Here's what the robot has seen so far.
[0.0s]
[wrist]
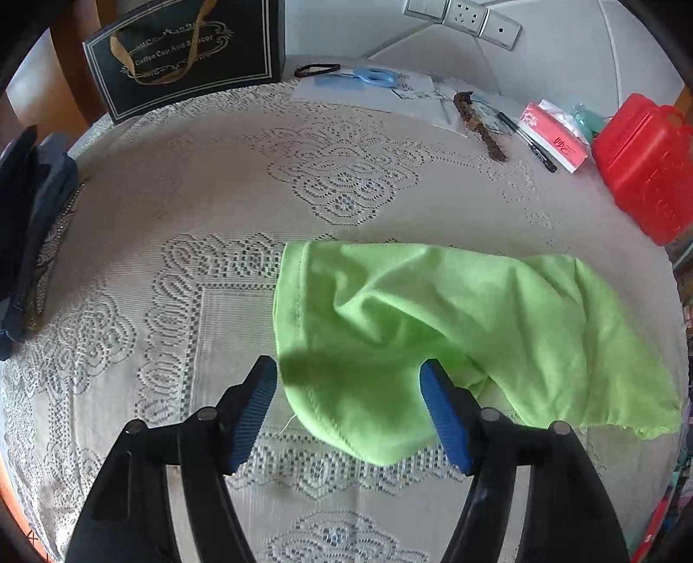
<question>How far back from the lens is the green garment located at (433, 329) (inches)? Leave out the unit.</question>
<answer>5.1</answer>
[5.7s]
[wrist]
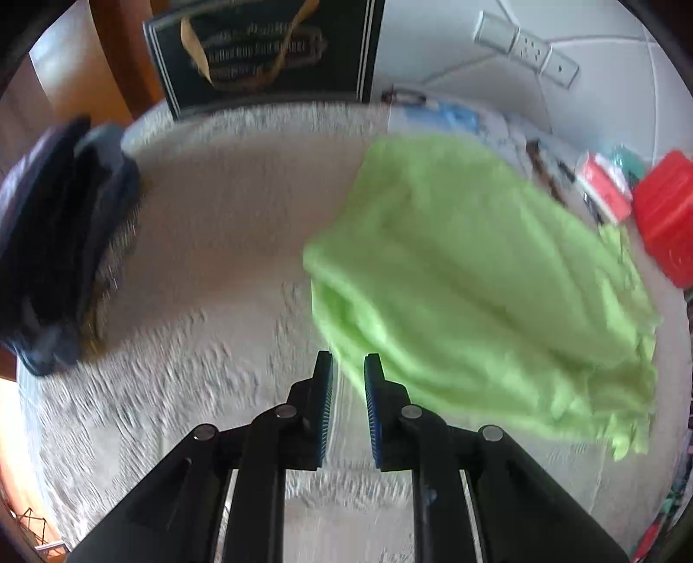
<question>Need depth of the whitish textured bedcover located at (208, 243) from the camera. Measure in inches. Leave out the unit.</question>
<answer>8.1</answer>
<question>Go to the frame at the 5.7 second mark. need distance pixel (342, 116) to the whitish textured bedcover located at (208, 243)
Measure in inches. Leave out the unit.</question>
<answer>8.6</answer>
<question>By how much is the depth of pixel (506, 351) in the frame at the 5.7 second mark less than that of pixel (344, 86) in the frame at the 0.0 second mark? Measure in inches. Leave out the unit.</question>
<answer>3.9</answer>
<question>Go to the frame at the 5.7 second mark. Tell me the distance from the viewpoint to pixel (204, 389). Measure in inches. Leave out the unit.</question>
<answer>6.5</answer>
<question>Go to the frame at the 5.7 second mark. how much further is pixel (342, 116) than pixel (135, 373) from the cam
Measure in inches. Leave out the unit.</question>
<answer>4.4</answer>
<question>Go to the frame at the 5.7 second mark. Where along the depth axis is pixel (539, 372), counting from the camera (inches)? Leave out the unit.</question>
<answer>6.7</answer>
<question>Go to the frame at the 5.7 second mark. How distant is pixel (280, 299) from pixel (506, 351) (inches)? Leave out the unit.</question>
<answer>6.8</answer>
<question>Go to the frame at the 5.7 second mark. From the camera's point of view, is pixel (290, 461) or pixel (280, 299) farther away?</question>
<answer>pixel (280, 299)</answer>
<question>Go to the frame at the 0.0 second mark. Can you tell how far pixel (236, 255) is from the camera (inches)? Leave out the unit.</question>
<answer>6.9</answer>
